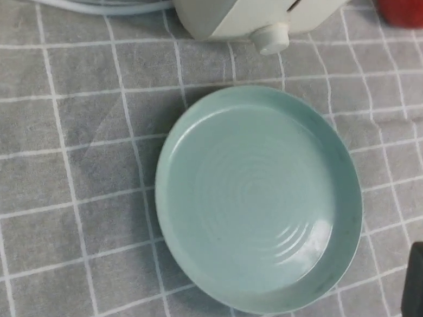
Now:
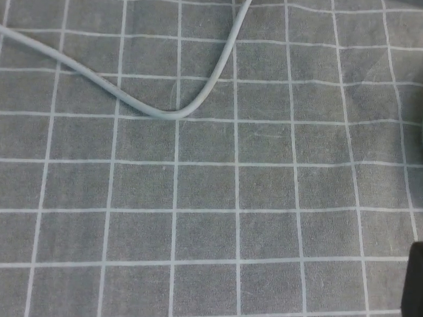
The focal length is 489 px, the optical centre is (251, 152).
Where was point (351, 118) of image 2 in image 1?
[80, 195]
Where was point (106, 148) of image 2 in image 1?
out of view
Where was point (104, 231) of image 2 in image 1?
out of view
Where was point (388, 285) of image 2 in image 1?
out of view
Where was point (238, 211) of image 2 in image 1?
out of view
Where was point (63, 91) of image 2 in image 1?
out of view
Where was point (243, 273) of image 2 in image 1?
out of view
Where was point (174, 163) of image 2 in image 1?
out of view
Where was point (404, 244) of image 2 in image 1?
out of view
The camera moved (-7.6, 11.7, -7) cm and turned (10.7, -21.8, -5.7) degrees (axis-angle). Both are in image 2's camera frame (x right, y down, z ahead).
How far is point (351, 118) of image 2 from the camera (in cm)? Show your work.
Match in image 1: (80, 195)
Lens distortion: small
With the camera's turn undone = (80, 195) rotated by (-10.7, 21.8, 5.7) degrees = (263, 277)
Disparity in y = 277 - 118 = 159 px
Pixels from centre = 277 - 152 = 125 px
Depth = (focal length × move down - pixels from centre × move ahead) / disparity = (489 × 11.7 - 125 × (-7)) / 159 = (5721.3 - (-875)) / 159 = 6596.3 / 159 = 41.5 cm
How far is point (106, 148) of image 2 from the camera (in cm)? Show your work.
Match in image 1: out of view, so can't triangulate
Depth by eye ≈ 37.6 cm
